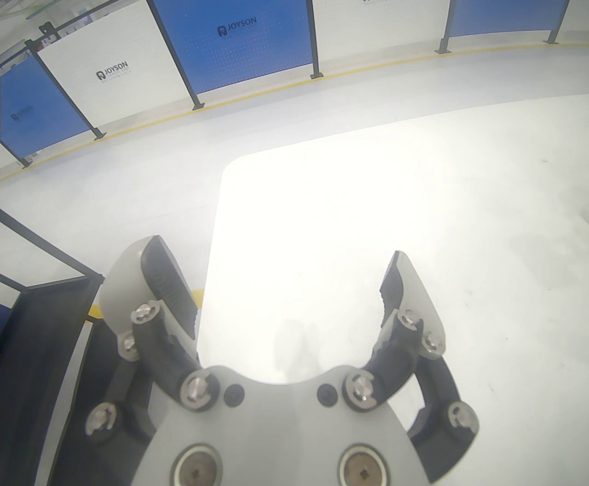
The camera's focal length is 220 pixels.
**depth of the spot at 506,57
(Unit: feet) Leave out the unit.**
6.7

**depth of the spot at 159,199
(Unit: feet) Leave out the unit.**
5.8

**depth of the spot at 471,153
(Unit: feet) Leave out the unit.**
1.1

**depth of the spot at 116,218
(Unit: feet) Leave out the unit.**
5.8

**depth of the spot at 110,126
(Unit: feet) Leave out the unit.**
9.3

